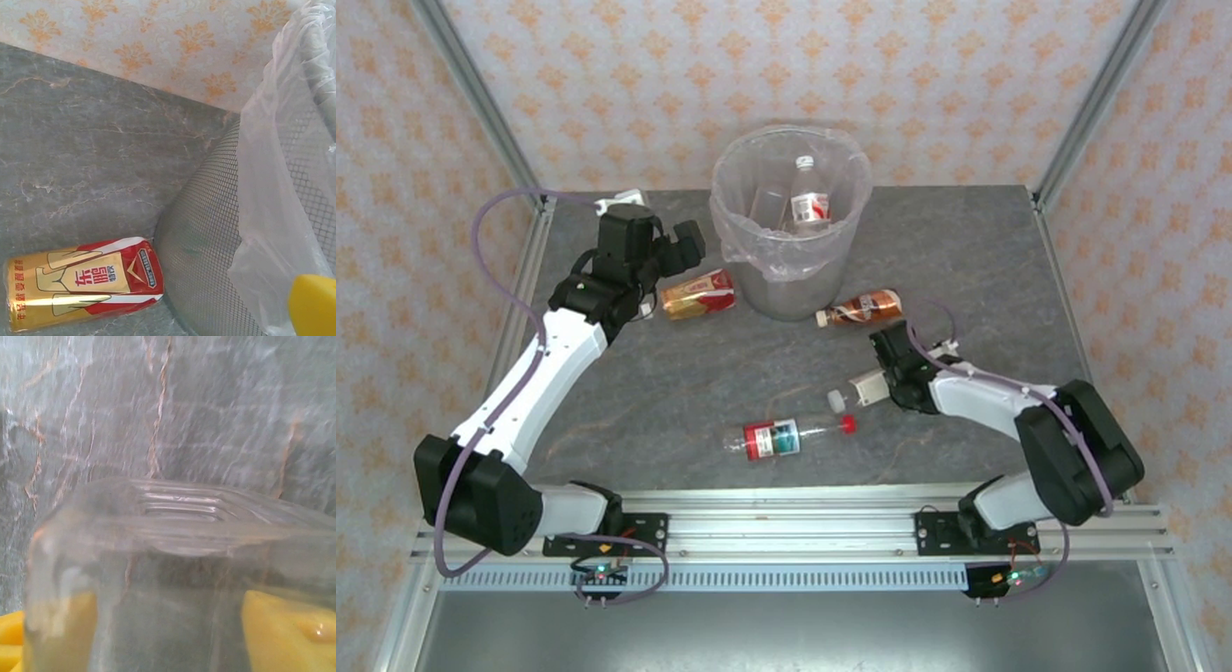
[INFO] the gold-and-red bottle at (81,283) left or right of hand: Left.
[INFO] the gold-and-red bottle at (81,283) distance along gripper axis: 0.140m.
